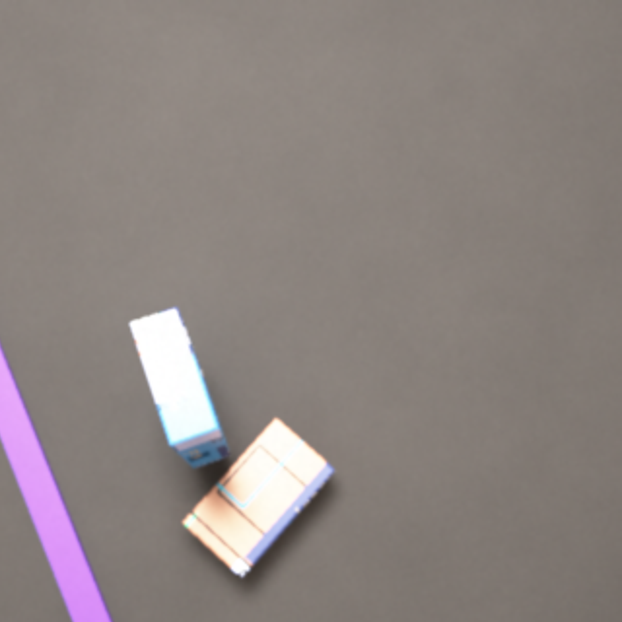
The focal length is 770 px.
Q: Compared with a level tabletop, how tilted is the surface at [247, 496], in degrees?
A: 0°
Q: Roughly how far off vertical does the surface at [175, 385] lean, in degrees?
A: 90°
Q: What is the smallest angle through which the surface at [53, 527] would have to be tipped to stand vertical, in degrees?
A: 90°
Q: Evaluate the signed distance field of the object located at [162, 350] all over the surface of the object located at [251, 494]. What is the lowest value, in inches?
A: 0.2 inches
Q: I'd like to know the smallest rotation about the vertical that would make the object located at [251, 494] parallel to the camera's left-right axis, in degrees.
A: 49°
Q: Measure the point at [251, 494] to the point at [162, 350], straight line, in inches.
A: 2.9 inches
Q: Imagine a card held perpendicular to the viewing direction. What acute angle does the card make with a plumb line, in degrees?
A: 73°
